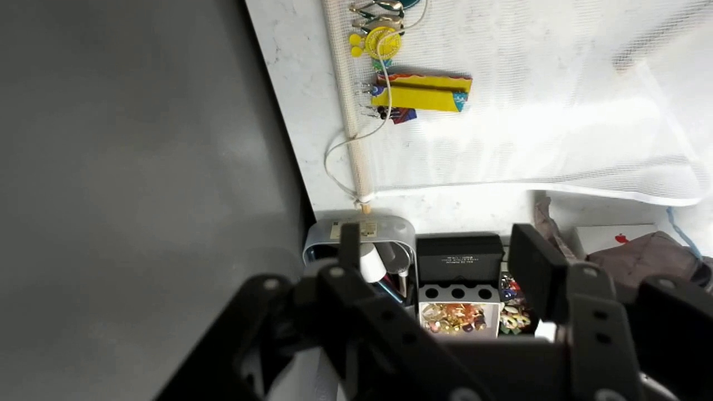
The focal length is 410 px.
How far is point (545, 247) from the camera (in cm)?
14.1
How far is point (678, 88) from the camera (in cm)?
41.5
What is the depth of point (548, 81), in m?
0.424
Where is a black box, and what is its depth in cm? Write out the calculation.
Position in the image: (459, 259)
Edges: (418, 261), (501, 261)
Size in pixels = 501 - 418 = 83 px
Physical size ~ 11.1 cm
Depth = focal length * physical size / size in pixels = 410 * 11.1 / 83 = 54.8 cm
